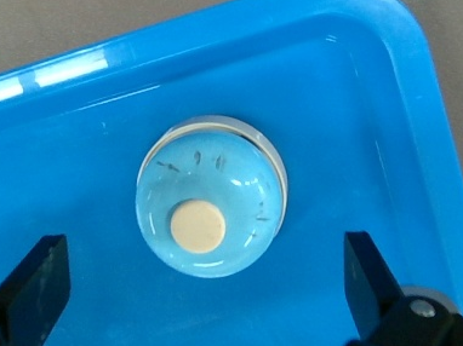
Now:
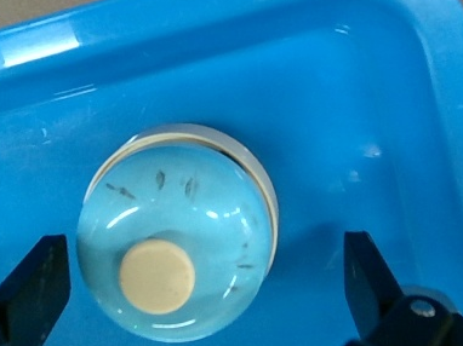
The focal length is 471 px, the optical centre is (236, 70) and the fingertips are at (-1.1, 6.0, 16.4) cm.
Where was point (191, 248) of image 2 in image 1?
[222, 205]
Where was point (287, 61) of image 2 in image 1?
[290, 65]
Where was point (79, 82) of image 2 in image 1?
[129, 87]
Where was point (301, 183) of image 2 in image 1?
[304, 157]
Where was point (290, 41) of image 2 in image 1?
[291, 50]
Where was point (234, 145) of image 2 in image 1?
[251, 131]
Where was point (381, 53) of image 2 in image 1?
[361, 58]
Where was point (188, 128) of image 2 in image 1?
[216, 119]
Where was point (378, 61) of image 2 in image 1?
[360, 63]
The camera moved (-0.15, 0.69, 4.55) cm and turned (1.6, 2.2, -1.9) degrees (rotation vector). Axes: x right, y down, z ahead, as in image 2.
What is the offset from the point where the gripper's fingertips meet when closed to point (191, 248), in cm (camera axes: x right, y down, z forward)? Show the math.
Same point in image 1: (222, 205)
Lens distortion: small
Without the rotation = (222, 205) rotated by (-1.6, -2.2, 1.9) degrees = (199, 219)
Disparity in y = 219 − 248 = -29 px
Pixels from centre = 219 − 70 = 149 px
Depth = (focal length × move down − pixels from centre × move ahead) / disparity = (471 × 0.69 − 149 × 4.55) / (-29) = (324.99 − 677.95) / (-29) = -352.96 / (-29) = 12.2 cm
Right of the camera = (x − centre x) × depth / focal length = (191 − 236) × 12.2 / 471 = -1.2 cm
Down from the camera = (y − centre y) × depth / focal length = (248 − 70) × 12.2 / 471 = 4.6 cm
Offset = (right, down, depth) − fingertips = (-1.2, 4.6, 12.2) − (-1.1, 6.0, 16.4) = (-0.1, -1.4, -4.2) cm
Would closing now pinch that exact spot? no
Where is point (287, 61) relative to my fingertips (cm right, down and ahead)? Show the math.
Same point in image 1: (290, 65)
Lens distortion: small
Without the rotation = (290, 65) rotated by (-1.6, -2.2, 1.9) degrees = (272, 80)
Disparity in y = 80 − 61 = 19 px
Pixels from centre = 80 − 70 = 10 px
Depth = (focal length × move down − pixels from centre × move ahead) / disparity = (471 × 0.69 − 10 × 4.55) / 19 = (324.99 − 45.5) / 19 = 279.49 / 19 = 14.7 cm
Right of the camera = (x − centre x) × depth / focal length = (287 − 236) × 14.7 / 471 = 1.6 cm
Down from the camera = (y − centre y) × depth / focal length = (61 − 70) × 14.7 / 471 = -0.3 cm
Offset = (right, down, depth) − fingertips = (1.6, -0.3, 14.7) − (-1.1, 6.0, 16.4) = (2.7, -6.3, -1.7) cm
Would closing now pinch that exact spot? no
